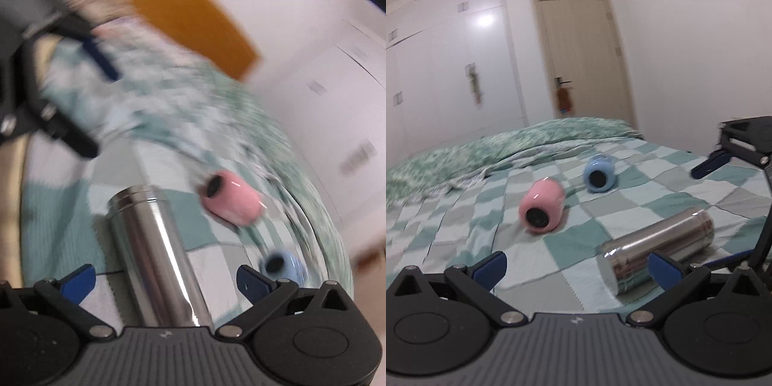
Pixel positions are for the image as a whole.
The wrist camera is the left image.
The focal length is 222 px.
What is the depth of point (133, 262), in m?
0.185
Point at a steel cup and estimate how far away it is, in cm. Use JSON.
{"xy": [154, 255], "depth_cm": 17.6}
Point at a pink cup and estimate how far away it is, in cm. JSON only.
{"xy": [231, 202], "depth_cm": 37.6}
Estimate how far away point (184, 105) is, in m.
0.677
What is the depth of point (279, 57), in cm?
177.0
